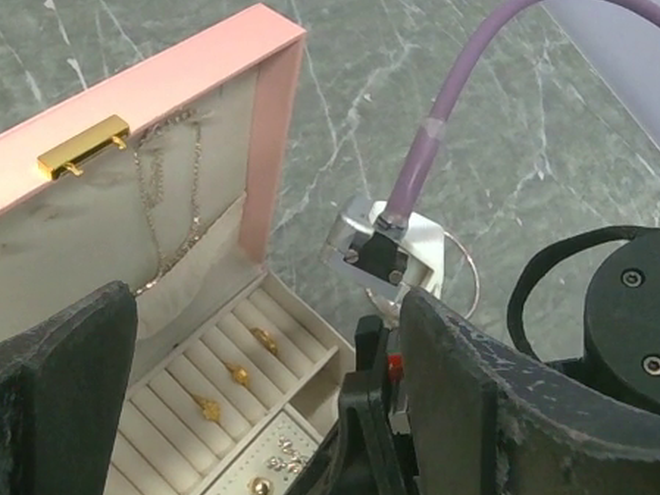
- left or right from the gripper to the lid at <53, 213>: left
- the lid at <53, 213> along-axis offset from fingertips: 0.070 metres
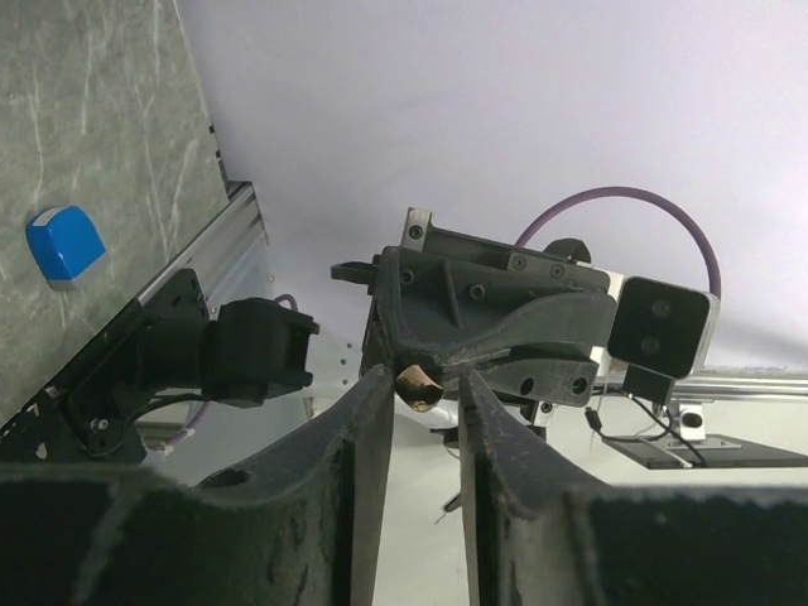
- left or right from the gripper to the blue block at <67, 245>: left
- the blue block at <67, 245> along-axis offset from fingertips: 0.188 metres
